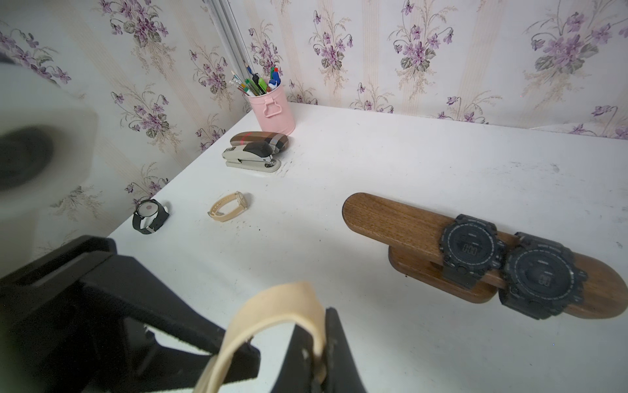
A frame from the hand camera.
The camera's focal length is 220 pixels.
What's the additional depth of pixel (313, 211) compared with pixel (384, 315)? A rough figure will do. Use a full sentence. Seen from the camera, pixel (313, 211) lies further off than pixel (384, 315) by about 13 centimetres.
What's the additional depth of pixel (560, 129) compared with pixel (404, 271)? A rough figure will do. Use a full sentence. Seen from the camera, pixel (560, 129) lies further off than pixel (404, 271) by about 12 centimetres.
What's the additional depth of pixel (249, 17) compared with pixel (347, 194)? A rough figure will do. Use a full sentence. Seen from the camera, pixel (249, 17) lies further off than pixel (347, 194) by about 20 centimetres.
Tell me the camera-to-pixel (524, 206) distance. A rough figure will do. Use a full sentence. Relative to the camera, pixel (524, 206) sits at a depth of 33 centimetres.
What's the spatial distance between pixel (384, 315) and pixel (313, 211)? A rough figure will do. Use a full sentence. As the crow flies, pixel (384, 315) to pixel (313, 211) is 20 centimetres.
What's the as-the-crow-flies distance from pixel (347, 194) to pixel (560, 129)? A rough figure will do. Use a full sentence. As the crow flies, pixel (347, 194) to pixel (560, 129) is 43 centimetres.
